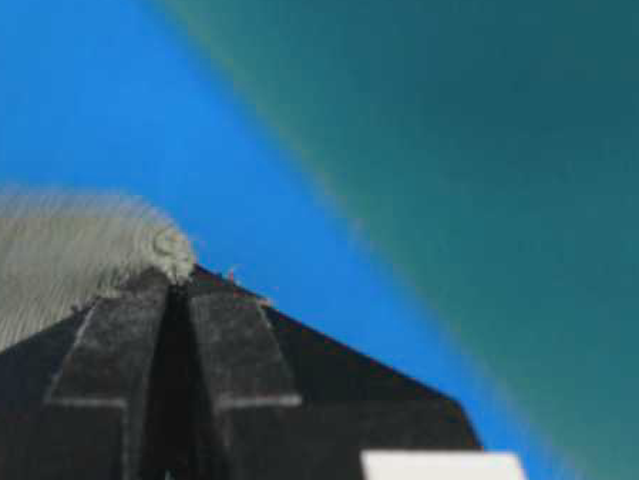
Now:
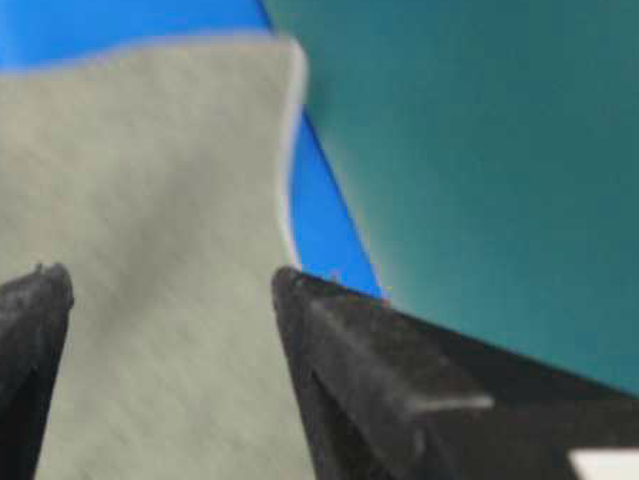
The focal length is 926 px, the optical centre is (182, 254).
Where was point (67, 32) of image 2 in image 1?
out of view
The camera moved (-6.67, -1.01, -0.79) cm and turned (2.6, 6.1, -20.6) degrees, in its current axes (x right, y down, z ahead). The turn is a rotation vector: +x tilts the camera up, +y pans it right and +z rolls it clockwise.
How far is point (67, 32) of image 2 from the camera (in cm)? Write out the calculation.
Same point in image 1: out of view, so can't triangulate
Depth by eye ≈ 42.0 cm
